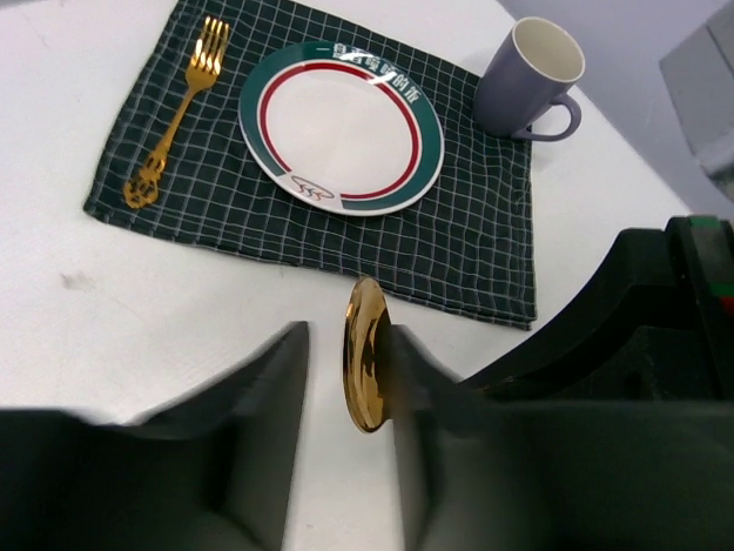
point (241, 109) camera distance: 409 millimeters
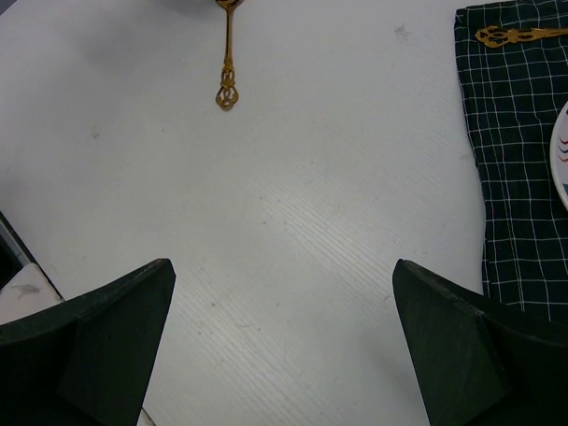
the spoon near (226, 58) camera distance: 415 millimeters
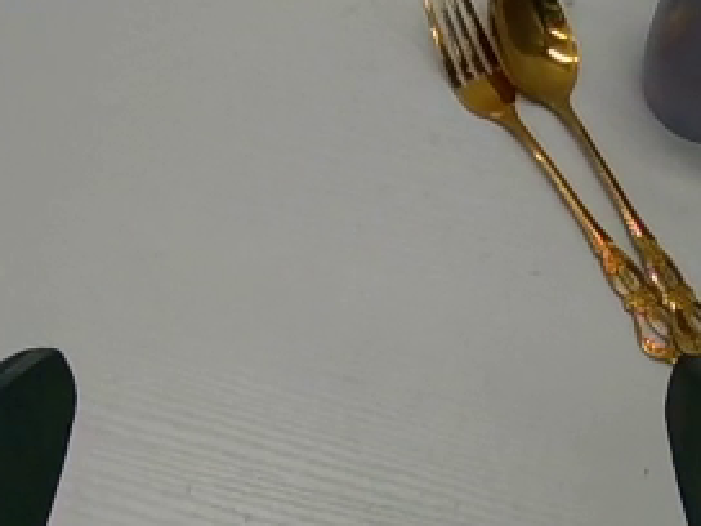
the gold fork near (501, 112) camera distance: 450 millimeters
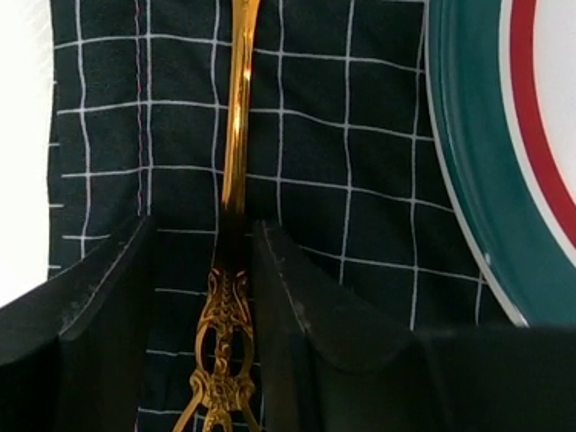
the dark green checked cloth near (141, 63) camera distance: 137 millimeters
